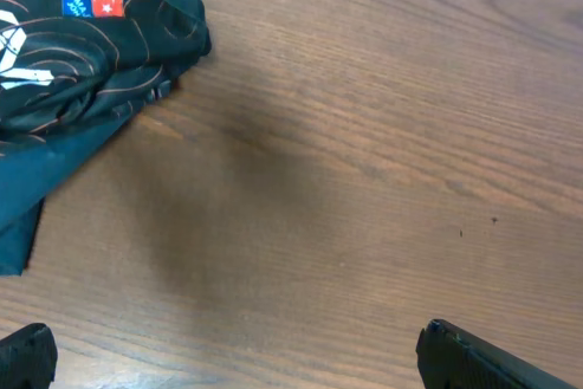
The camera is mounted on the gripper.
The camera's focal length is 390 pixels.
From the jaws, how far left or right is the cloth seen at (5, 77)?
(1) 13.4 centimeters right
(2) 13.4 centimeters left
(2) 13.4 centimeters left

From what the wrist cam shows, up or down to be dead-on the cloth?
(1) up
(2) down
(1) up

How much more must the gripper move forward for its fingers to be level with the cloth?
(1) 15.8 centimeters
(2) 26.0 centimeters
(3) 9.6 centimeters
(4) 42.7 centimeters
(1) 15.8 centimeters

